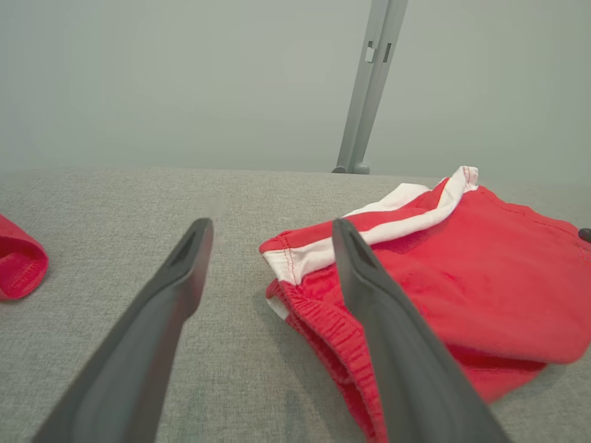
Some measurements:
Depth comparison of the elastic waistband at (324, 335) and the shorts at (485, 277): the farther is the shorts.
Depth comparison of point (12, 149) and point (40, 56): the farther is point (12, 149).
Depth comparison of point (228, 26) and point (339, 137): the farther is point (339, 137).
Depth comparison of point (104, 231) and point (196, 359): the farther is point (104, 231).
